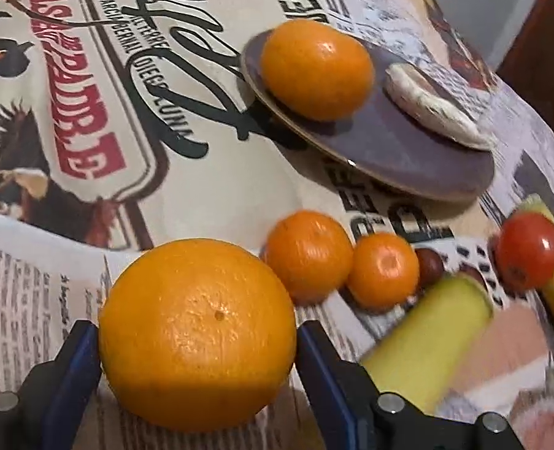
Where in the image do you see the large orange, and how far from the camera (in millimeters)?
(197, 333), 91 millimeters

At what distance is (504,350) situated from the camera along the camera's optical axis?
0.570 feet

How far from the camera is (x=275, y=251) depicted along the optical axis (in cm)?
14.6

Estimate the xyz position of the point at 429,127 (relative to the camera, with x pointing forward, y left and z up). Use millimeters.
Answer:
(261, -117, 71)

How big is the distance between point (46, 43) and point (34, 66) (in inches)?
1.38

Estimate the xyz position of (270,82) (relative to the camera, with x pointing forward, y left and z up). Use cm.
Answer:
(20.0, 0.1, 7.9)

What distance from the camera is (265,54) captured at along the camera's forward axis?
200mm

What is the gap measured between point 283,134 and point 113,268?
123 millimetres

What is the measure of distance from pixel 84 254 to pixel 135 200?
38mm

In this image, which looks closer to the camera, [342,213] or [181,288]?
[181,288]

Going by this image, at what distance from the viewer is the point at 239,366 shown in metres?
0.091

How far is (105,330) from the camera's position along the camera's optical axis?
3.72 inches

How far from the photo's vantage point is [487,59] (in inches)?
75.89

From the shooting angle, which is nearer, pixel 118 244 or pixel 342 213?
pixel 118 244

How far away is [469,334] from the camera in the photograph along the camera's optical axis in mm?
142

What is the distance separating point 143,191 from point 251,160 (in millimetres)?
58

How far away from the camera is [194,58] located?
0.786 ft

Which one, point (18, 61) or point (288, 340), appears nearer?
point (288, 340)
